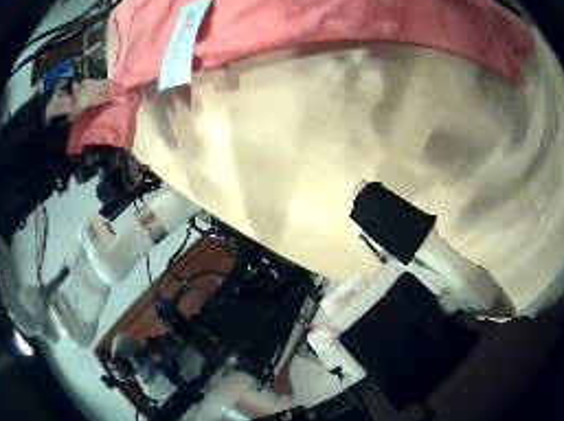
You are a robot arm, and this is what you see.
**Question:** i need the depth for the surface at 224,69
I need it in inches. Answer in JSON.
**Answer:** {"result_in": 4.7}

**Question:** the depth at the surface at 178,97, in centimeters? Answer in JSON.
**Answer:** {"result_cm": 17.0}

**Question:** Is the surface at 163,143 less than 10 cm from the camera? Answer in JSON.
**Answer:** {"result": false}

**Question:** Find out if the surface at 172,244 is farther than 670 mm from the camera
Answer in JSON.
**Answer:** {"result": true}

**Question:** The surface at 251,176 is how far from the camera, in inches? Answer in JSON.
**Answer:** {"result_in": 7.6}

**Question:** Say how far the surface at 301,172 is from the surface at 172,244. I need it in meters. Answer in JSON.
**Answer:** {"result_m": 1.901}

